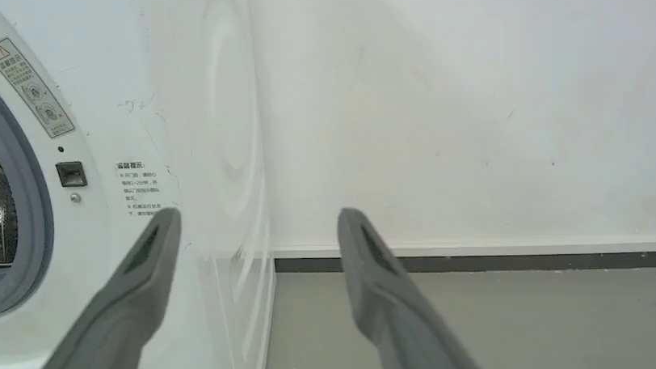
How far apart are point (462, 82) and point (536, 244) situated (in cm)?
40.3

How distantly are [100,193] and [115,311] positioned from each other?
0.284m

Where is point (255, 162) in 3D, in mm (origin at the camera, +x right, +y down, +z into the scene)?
(-129, -40, 697)

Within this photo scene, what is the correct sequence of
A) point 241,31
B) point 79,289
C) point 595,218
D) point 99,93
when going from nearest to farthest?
point 99,93 → point 79,289 → point 241,31 → point 595,218

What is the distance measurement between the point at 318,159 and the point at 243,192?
30.2cm

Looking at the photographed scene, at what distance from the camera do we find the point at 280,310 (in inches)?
33.39

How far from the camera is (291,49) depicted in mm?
753

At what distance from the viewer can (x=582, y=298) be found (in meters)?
0.882

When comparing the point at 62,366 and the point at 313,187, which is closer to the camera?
the point at 62,366

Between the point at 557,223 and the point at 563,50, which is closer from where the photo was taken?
the point at 563,50

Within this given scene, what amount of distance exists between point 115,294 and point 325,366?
0.714 meters

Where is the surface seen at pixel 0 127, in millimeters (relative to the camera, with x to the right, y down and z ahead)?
(-267, -48, 281)

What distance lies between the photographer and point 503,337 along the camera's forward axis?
0.788 metres

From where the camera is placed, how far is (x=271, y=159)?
84.0 centimetres

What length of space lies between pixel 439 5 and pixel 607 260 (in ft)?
2.161

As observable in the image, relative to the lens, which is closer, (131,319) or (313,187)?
(131,319)

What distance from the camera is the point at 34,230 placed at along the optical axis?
322mm

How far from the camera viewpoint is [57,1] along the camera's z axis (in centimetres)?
23.3

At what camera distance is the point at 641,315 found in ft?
2.745

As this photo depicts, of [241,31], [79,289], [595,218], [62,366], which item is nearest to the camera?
[62,366]

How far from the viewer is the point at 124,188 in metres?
0.288

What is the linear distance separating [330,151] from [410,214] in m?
0.224

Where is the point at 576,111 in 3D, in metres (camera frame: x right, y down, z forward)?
(0.455, -0.135, 0.827)
